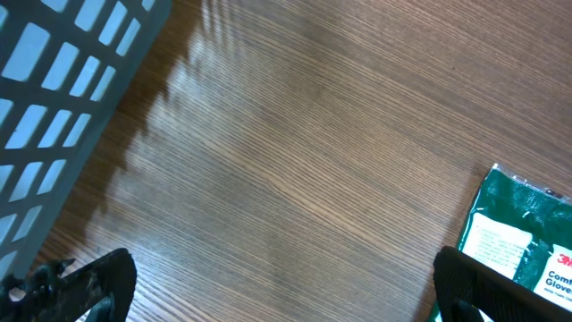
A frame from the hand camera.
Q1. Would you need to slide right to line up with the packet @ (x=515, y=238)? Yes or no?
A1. yes

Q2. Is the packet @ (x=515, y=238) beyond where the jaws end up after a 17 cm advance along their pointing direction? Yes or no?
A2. no

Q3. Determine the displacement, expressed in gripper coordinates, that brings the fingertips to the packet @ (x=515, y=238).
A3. 19.8 cm right, then 9.6 cm down, then 12.4 cm forward

